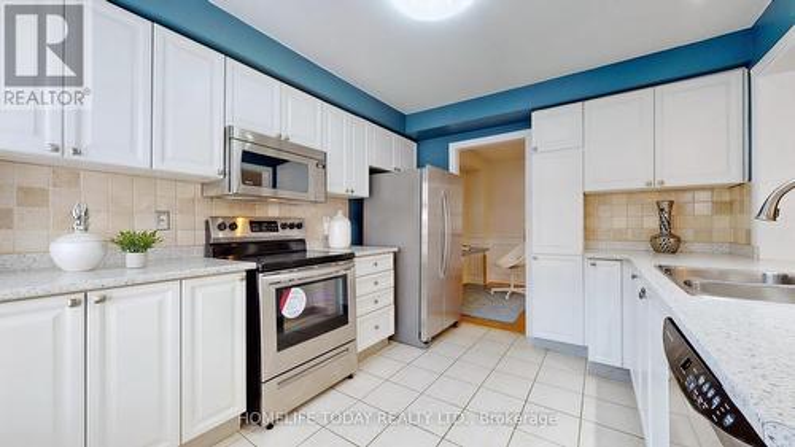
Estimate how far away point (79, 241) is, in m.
1.377
